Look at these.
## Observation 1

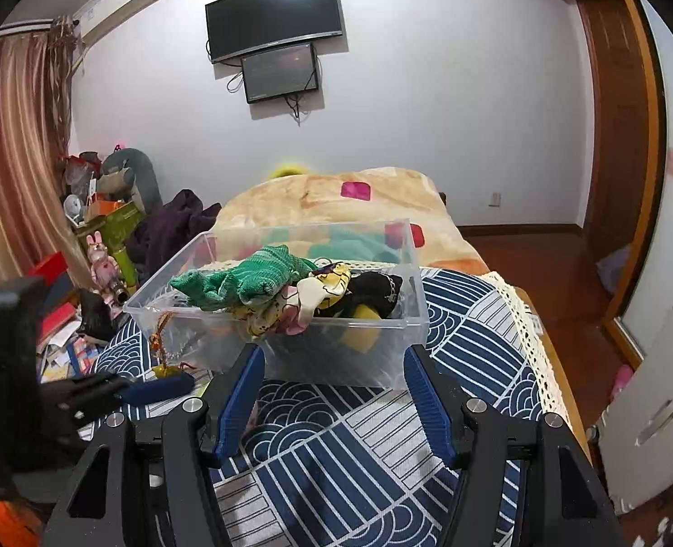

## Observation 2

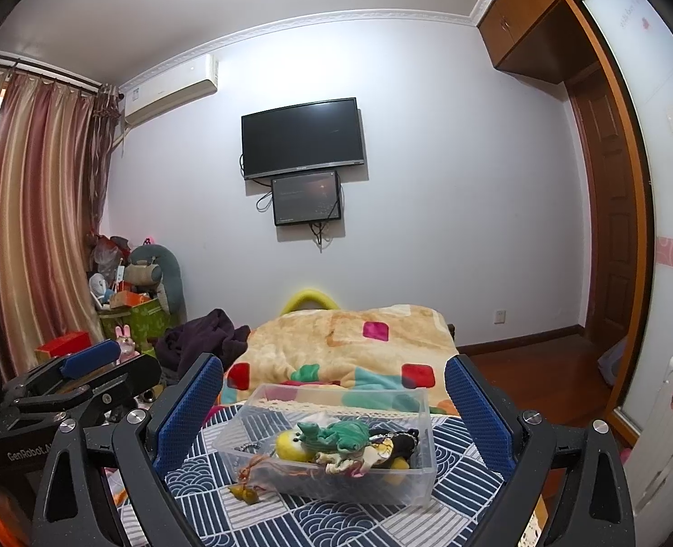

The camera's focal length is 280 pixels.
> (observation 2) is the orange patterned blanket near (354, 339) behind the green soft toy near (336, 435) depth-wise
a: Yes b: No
a
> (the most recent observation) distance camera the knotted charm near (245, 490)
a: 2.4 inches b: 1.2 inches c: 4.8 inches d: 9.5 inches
d
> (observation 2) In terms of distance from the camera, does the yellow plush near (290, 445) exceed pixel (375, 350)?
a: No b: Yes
a
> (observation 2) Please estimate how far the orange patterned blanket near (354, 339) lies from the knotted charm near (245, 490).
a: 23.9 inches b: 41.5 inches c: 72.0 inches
a
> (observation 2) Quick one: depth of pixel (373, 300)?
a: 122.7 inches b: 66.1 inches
b
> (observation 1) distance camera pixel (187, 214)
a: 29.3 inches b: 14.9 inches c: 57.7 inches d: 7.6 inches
a
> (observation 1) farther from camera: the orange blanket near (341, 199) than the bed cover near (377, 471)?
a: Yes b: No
a
